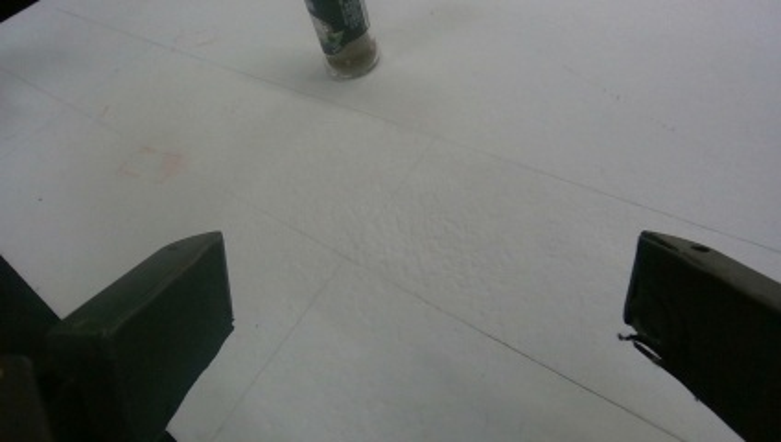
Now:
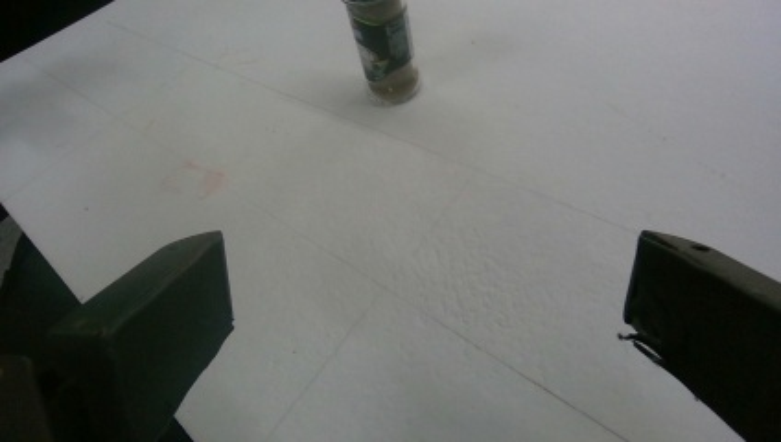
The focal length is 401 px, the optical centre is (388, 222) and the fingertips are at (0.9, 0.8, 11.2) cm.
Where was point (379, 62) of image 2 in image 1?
[334, 33]
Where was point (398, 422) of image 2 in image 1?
[361, 386]
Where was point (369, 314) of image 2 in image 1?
[330, 283]
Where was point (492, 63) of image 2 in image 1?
[451, 32]
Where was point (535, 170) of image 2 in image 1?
[493, 134]
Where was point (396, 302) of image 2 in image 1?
[358, 271]
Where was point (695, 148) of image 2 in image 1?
[648, 105]
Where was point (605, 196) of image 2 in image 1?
[561, 155]
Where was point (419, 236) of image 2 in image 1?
[379, 205]
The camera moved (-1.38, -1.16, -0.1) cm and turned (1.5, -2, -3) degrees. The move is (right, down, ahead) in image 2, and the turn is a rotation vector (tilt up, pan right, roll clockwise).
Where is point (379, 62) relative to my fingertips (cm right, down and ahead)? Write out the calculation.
Same point in image 1: (334, 33)
Lens distortion: small
Corrected for the turn = (334, 33) rotated by (-1.5, 2, 3) degrees = (358, 44)
Shift in x = 358 - 379 = -21 px
Pixels from centre = 358 - 388 = -30 px
Depth = (focal length · move right - pixels from centre · move ahead) / shift = (401 · (-1.38) - (-30) · (-0.1)) / (-21) = (-553.38 - 3) / (-21) = -556.38 / (-21) = 26.5 cm
Right of the camera = (x - centre x) · depth / focal length = (379 - 388) · 26.5 / 401 = -0.6 cm
Down from the camera = (y - centre y) · depth / focal length = (62 - 222) · 26.5 / 401 = -10.6 cm
Offset = (right, down, depth) - fingertips = (-0.6, -10.6, 26.5) - (0.9, 0.8, 11.2) = (-1.5, -11.4, 15.3) cm
Would closing now pinch that exact spot? no
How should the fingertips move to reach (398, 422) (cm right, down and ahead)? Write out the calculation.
Same point in image 1: (361, 386)
Lens distortion: small
Corrected for the turn = (361, 386) rotated by (-1.5, 2, 3) degrees = (366, 397)
Shift in x = 366 - 398 = -32 px
Pixels from centre = 366 - 388 = -22 px
Depth = (focal length · move right - pixels from centre · move ahead) / shift = (401 · (-1.38) - (-22) · (-0.1)) / (-32) = (-553.38 - 2.2) / (-32) = -555.58 / (-32) = 17.4 cm
Right of the camera = (x - centre x) · depth / focal length = (398 - 388) · 17.4 / 401 = 0.4 cm
Down from the camera = (y - centre y) · depth / focal length = (422 - 222) · 17.4 / 401 = 8.7 cm
Offset = (right, down, depth) - fingertips = (0.4, 8.7, 17.4) - (0.9, 0.8, 11.2) = (-0.5, 7.9, 6.2) cm
Would closing now pinch that exact spot? no
